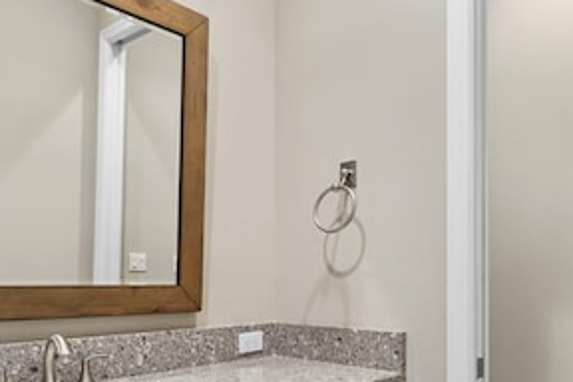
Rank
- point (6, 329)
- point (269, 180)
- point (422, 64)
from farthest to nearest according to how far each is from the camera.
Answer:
point (269, 180) → point (422, 64) → point (6, 329)

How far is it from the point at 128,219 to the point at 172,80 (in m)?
0.46

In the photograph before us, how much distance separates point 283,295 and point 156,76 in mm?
829

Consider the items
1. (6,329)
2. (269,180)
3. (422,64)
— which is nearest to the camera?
(6,329)

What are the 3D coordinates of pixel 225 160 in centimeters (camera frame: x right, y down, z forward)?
(-21, -9, 191)

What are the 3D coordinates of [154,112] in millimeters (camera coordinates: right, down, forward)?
(-399, -224, 1731)

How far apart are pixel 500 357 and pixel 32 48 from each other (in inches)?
82.2

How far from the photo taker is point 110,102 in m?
1.63

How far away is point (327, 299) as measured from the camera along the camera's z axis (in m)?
1.78

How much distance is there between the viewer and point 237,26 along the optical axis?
6.60ft

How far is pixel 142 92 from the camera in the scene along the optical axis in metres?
1.71

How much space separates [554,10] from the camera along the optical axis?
2.39 metres

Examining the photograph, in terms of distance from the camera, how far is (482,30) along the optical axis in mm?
1588

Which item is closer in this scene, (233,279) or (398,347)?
(398,347)

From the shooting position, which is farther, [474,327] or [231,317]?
[231,317]

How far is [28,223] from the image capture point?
1.43m

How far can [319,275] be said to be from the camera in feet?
5.99

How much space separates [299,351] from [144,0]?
1.18 metres

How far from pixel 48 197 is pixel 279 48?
103 cm

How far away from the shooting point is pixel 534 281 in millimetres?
2282

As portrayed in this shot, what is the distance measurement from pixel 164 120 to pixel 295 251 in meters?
0.61

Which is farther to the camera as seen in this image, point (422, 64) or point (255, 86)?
point (255, 86)

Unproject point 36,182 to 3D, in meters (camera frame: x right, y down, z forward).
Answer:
(-0.65, -0.01, 1.46)
